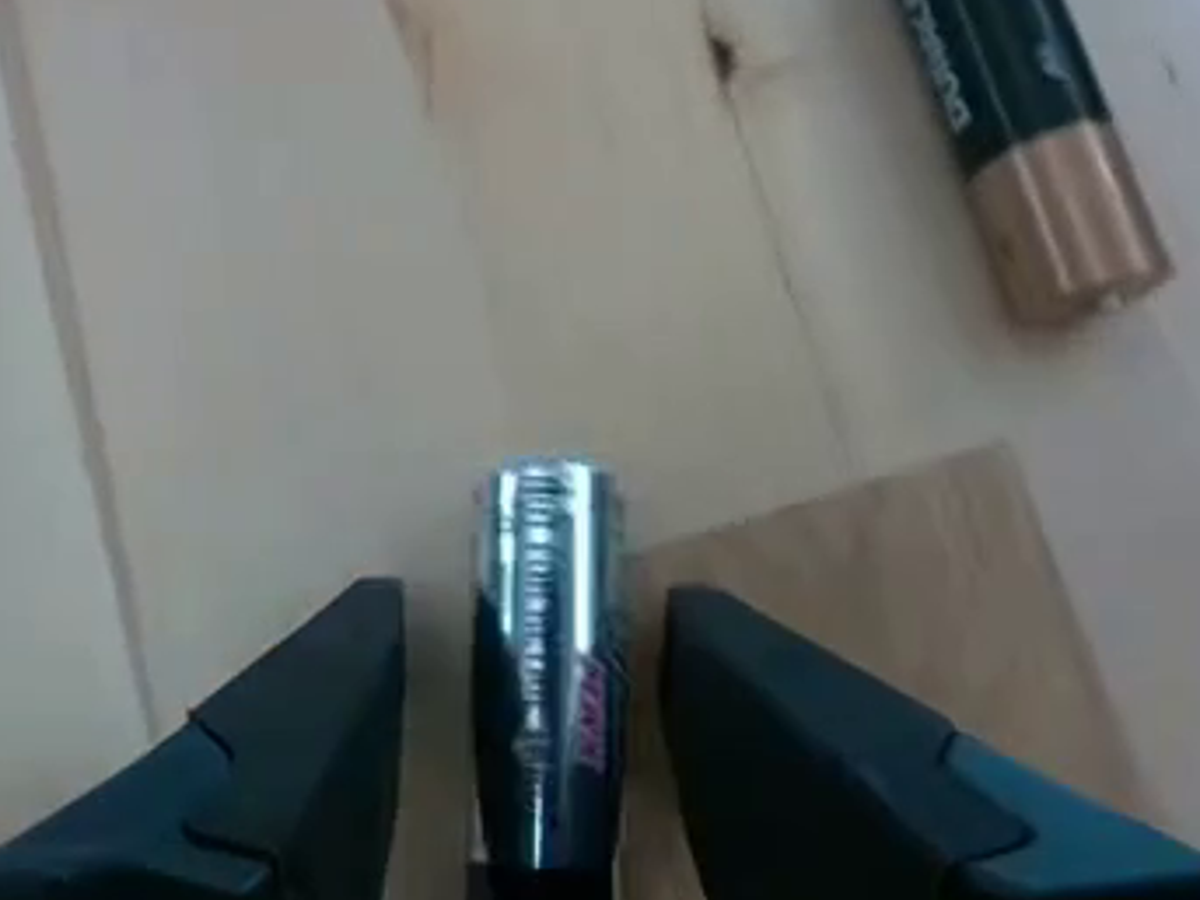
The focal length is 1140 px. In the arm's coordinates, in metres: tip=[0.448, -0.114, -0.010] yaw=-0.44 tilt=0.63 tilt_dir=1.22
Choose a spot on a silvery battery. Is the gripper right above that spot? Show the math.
Silvery battery: pixel (554, 695)
Where the gripper would land: (541, 643)
Gap right in the picture ≈ 0.000 m
Gap up in the picture ≈ -0.007 m
Picture right, in the arm's axes = (cos(yaw), sin(yaw)) = (cos(-0.44), sin(-0.44)) = (0.905, -0.426)
Picture up, in the arm's axes = (-sin(yaw), cos(yaw)) = (0.426, 0.905)
Move = gap right × picture right + gap up × picture up = 0.000 × (0.905, -0.426) + (-0.007) × (0.426, 0.905) = (-0.003, -0.006) m
Target = tip + move = (0.448, -0.114) + (-0.003, -0.006) = (0.445, -0.120) m
Distance to move = √((-0.003)² + (-0.006)²) = 0.007 m
Lined up (within 0.02 m)? 0.007 < 0.02, so yes
